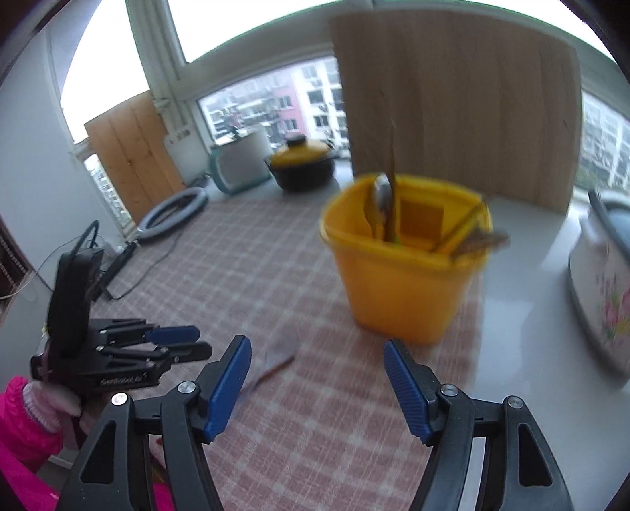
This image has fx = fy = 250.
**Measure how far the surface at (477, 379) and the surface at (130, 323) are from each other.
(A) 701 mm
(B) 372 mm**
B

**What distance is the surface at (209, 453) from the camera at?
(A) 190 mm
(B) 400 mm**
A

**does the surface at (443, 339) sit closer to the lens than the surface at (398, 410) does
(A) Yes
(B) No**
B

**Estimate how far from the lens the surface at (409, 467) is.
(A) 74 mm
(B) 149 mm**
B

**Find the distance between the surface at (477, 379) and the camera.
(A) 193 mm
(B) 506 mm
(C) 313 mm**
A

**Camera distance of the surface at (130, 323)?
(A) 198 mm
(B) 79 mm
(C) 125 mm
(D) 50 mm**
A

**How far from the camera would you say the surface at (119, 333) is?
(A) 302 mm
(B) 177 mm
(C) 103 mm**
B

